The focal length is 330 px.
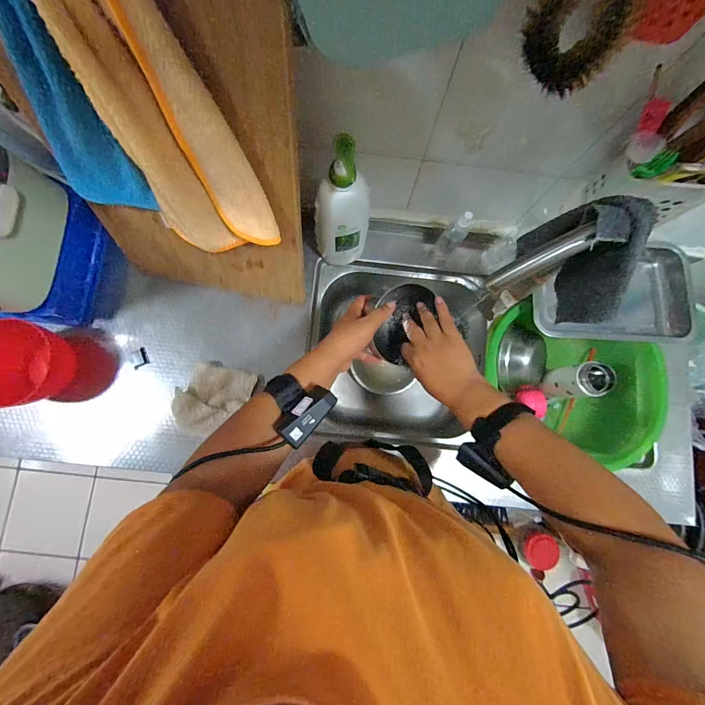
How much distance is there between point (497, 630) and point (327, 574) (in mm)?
108

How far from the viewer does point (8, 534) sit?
4.223ft

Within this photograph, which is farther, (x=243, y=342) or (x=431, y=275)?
(x=431, y=275)

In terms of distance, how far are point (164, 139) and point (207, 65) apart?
0.090 metres

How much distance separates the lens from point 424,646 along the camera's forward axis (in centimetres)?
18.2

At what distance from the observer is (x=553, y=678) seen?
181 mm

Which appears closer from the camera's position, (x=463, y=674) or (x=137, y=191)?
(x=463, y=674)

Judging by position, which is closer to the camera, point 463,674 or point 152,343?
point 463,674

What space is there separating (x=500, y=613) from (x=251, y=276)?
0.571 m

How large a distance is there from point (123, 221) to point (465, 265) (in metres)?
0.625

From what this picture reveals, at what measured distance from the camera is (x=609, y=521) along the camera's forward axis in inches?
11.82

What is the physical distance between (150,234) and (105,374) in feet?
0.941

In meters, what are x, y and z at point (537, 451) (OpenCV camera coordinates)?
(0.198, 0.105, 0.356)

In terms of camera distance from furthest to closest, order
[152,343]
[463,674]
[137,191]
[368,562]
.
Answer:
1. [152,343]
2. [137,191]
3. [368,562]
4. [463,674]

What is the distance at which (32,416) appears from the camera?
1.242 metres

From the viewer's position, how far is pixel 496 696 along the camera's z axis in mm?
168

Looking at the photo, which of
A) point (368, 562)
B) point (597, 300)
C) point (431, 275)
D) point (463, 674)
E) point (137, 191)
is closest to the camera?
point (463, 674)

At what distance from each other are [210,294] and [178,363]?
148 mm

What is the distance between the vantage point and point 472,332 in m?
0.782

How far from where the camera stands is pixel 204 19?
0.969 feet

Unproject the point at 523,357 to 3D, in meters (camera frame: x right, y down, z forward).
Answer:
(0.346, 0.009, 0.673)

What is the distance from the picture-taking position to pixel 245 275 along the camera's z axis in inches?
23.79

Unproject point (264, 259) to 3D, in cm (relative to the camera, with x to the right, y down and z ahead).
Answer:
(-14.8, -15.7, 55.9)
